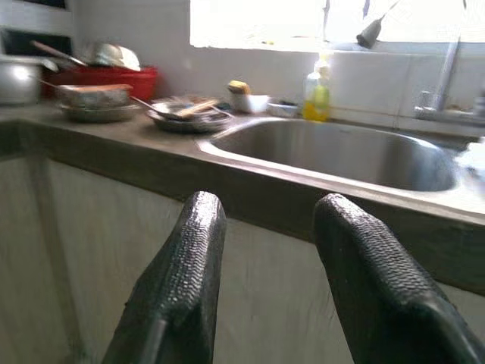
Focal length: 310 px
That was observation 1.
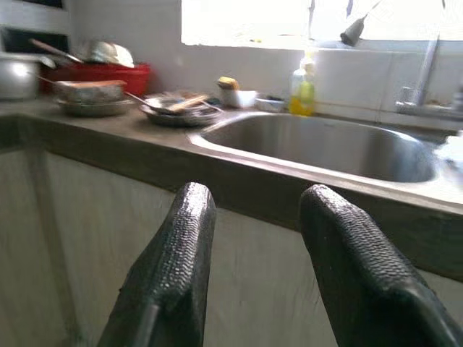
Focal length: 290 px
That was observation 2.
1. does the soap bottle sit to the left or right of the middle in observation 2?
right
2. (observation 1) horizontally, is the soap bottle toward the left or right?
right
